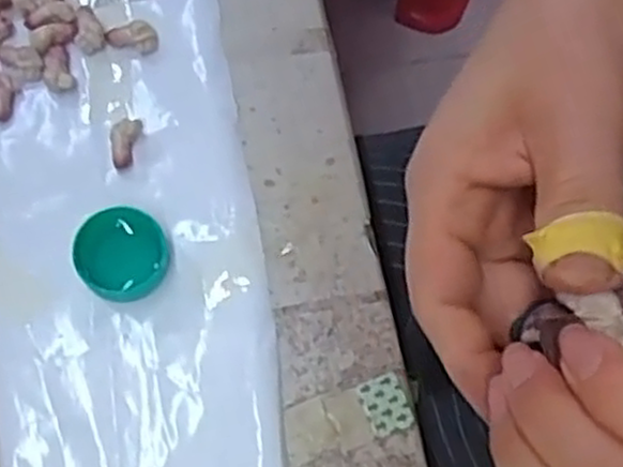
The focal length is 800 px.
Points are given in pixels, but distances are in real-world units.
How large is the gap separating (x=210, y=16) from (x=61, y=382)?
15.3cm

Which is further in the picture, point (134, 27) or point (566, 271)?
point (134, 27)

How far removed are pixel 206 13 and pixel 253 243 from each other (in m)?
0.10

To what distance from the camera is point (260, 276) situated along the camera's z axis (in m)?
0.28

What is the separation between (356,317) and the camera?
28.3 centimetres

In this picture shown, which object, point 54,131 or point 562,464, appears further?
point 54,131

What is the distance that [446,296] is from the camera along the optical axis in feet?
0.77

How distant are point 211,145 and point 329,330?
83mm

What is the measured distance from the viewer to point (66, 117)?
11.88 inches

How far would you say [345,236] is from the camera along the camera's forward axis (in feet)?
0.96

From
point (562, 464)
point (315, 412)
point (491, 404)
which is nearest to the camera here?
point (562, 464)

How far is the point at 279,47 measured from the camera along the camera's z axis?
0.32 metres

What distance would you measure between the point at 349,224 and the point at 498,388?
97 millimetres

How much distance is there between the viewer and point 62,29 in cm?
30.7

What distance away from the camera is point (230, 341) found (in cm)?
27.5

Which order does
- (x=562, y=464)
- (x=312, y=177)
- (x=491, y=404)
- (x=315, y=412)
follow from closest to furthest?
(x=562, y=464) → (x=491, y=404) → (x=315, y=412) → (x=312, y=177)

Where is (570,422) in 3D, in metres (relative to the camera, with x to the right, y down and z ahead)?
(0.059, 0.044, 0.189)

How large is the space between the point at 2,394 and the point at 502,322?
0.17 meters

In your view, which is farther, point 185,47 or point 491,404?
point 185,47

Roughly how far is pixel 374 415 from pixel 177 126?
12.9 centimetres

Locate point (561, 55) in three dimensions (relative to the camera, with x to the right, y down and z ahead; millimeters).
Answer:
(68, -48, 228)

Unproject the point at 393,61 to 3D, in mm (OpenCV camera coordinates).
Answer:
(113, -241, 1153)

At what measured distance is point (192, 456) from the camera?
0.26 metres
